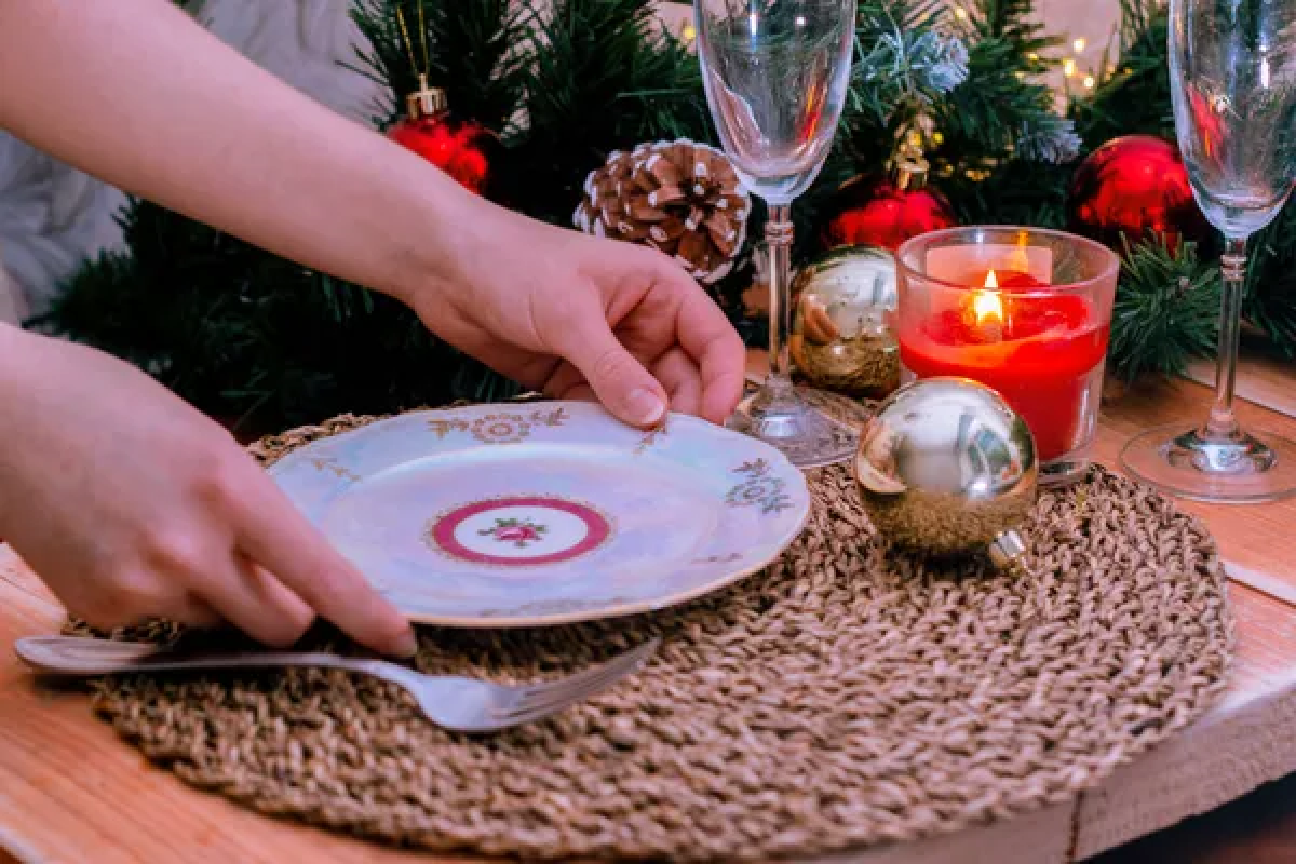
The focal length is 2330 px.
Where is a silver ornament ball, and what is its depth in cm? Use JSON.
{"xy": [949, 471], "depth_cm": 79.4}
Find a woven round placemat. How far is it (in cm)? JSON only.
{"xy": [752, 703], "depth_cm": 72.5}
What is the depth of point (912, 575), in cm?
80.4
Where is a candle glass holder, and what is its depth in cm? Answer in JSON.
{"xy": [1014, 327], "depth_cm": 87.0}
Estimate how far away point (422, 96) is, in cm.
103.7
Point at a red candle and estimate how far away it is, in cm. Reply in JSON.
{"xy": [1018, 353], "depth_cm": 87.0}
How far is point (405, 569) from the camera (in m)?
0.785
